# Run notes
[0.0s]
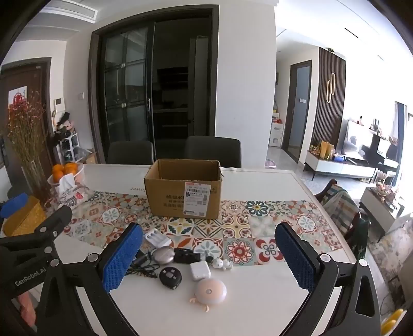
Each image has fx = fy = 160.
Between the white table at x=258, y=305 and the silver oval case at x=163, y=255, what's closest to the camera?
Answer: The white table
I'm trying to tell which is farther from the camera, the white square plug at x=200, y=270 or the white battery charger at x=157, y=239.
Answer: The white battery charger
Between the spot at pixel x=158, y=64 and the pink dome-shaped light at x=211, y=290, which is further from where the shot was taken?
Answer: The spot at pixel x=158, y=64
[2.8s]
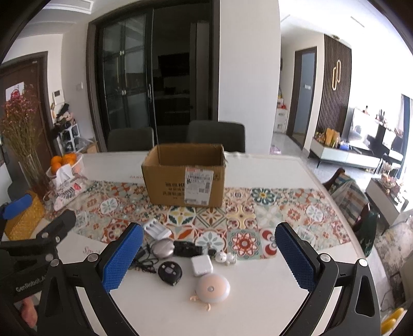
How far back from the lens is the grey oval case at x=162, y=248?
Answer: ~13.7 inches
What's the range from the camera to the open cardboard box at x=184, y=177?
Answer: ~17.2 inches
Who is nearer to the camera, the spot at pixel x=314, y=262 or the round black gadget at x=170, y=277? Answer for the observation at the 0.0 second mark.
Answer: The spot at pixel x=314, y=262
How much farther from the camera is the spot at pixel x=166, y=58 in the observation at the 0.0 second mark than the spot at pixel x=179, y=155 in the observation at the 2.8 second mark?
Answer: 61.4 inches
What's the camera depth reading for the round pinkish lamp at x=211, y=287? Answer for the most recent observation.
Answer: ~10.6 inches
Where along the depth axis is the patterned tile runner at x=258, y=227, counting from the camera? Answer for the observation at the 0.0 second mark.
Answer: ~19.7 inches
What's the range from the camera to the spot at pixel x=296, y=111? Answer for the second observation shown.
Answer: ~123.7 inches
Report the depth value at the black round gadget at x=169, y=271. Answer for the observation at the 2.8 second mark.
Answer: ~11.8 inches
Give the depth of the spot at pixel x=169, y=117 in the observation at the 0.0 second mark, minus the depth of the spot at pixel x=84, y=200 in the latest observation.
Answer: 93.2 inches
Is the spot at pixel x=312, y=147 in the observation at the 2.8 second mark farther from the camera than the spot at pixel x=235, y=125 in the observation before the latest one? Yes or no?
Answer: Yes
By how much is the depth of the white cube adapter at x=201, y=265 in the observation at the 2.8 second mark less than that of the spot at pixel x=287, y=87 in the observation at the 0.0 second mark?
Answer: 107.8 inches
